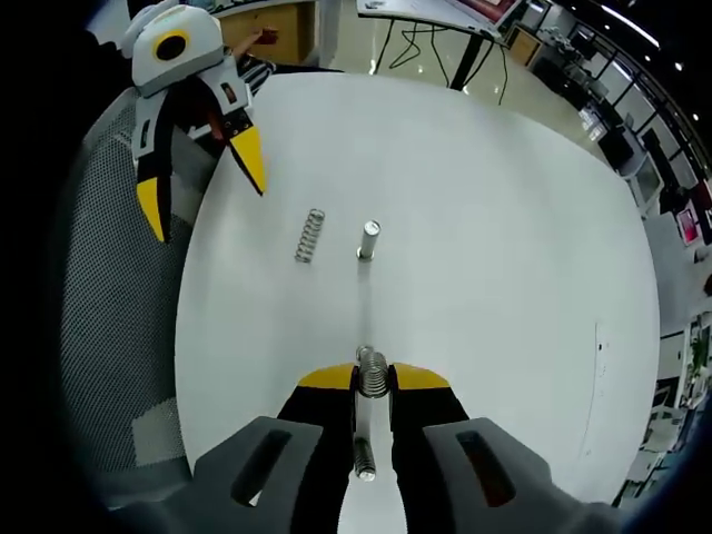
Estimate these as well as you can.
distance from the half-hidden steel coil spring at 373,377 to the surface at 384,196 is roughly 193 millimetres
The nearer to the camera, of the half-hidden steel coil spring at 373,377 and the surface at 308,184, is the half-hidden steel coil spring at 373,377.
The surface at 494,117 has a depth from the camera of 337 millimetres.
